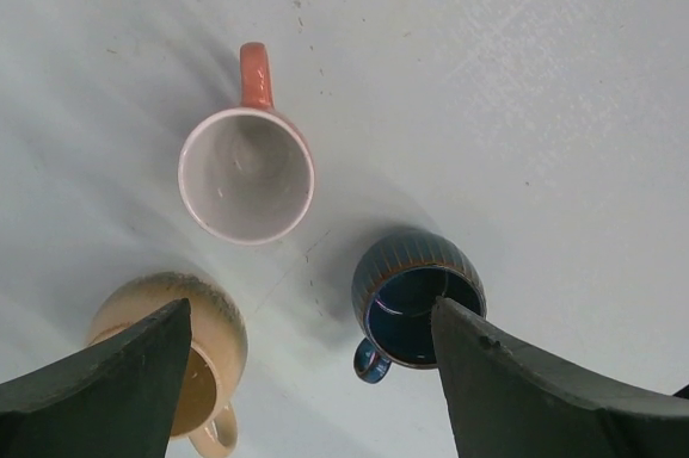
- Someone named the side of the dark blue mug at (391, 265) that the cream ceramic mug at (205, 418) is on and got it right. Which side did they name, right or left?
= left
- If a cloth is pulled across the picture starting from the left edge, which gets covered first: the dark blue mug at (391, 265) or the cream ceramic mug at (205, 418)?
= the cream ceramic mug
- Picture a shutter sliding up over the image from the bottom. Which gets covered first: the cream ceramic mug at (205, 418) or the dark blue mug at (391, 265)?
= the cream ceramic mug
